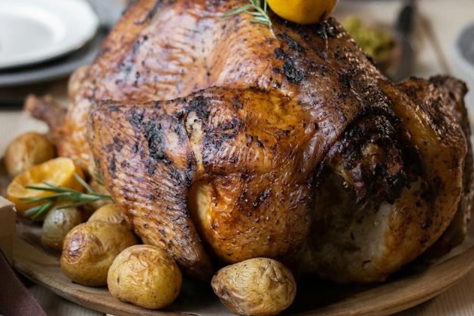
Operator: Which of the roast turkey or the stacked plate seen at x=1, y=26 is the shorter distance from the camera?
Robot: The roast turkey.
